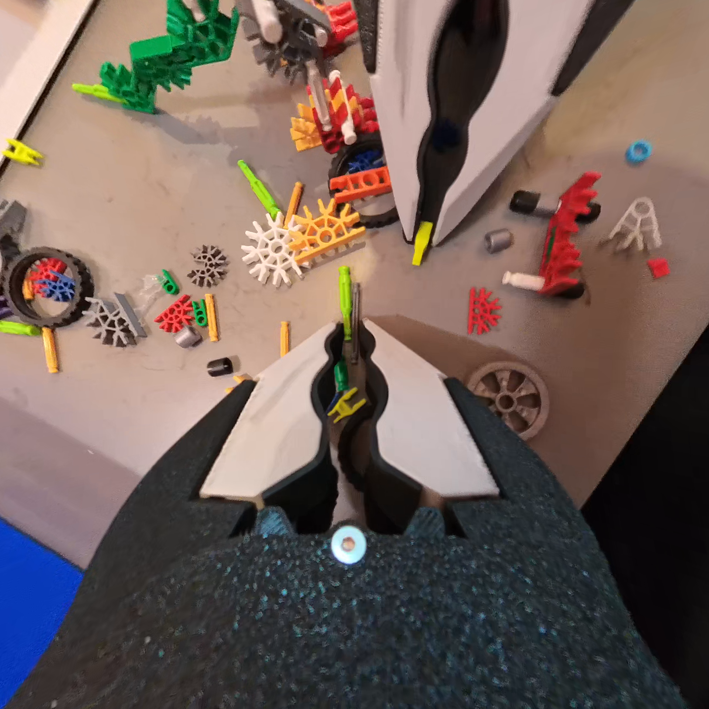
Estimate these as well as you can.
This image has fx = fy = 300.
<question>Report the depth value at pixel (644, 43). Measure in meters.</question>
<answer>Close to 0.146 meters.</answer>
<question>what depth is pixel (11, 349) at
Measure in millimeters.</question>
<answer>171 millimeters from the camera.</answer>
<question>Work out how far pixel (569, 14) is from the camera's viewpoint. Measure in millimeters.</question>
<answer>The depth is 85 millimeters.</answer>
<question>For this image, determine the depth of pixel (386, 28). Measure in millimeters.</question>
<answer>Estimated at 98 millimeters.</answer>
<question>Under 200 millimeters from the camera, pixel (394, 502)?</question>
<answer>Yes</answer>
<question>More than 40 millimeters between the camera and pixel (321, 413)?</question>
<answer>Yes</answer>
